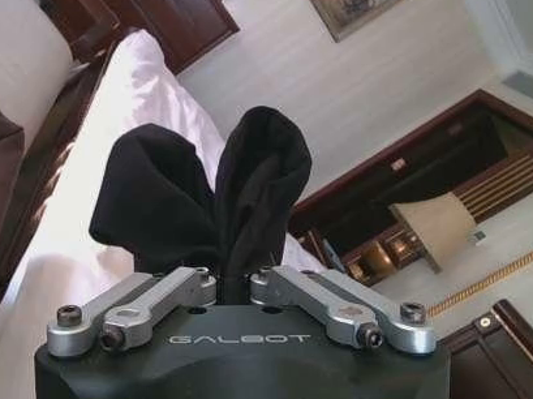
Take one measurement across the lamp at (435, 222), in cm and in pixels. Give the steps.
Actual size ≈ 30.0 cm
Edge pixels: (417, 236), (463, 203)
Size in the image = √((463 − 417)² + (236 − 203)²) = 57 px
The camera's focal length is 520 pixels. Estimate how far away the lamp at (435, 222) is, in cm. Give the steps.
Distance from the camera = focal length × actual size / size in the image = 520 × 30.0 / 57 = 273.7 cm
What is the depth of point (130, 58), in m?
1.247
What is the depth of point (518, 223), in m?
2.764
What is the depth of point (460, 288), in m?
2.675
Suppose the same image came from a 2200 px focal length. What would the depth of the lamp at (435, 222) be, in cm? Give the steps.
Distance from the camera = focal length × actual size / size in the image = 2200 × 30.0 / 57 = 1157.9 cm
